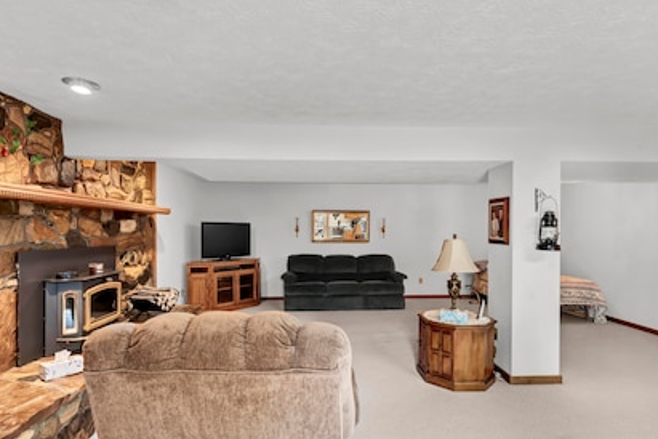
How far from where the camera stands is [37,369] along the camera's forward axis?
2.61 meters

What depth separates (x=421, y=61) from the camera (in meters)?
2.11

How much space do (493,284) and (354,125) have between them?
82.3 inches

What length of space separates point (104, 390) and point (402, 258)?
6.71 metres

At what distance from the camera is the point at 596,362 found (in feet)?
13.1

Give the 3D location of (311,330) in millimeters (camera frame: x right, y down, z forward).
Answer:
(-64, 414, 1441)

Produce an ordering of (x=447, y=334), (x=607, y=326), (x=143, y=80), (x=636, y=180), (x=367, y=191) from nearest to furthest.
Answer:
(x=143, y=80) < (x=447, y=334) < (x=636, y=180) < (x=607, y=326) < (x=367, y=191)

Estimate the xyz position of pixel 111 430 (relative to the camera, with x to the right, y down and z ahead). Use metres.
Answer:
(-0.82, 0.80, 1.46)

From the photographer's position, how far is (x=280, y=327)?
1441mm

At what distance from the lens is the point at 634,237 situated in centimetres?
549

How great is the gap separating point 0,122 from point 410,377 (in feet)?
12.2

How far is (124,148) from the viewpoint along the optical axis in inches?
130

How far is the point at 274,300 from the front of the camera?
291 inches

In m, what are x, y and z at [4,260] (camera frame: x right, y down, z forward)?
(-2.13, 0.27, 2.59)

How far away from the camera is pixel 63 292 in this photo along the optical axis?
118 inches

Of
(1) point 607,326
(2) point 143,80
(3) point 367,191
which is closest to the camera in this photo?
(2) point 143,80

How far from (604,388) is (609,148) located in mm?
2093

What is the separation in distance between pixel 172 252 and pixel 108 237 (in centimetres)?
152

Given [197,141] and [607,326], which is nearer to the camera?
[197,141]

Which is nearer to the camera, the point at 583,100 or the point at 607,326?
the point at 583,100

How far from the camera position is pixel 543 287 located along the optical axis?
3474 mm

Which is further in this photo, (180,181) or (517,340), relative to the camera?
(180,181)

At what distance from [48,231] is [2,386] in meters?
1.15
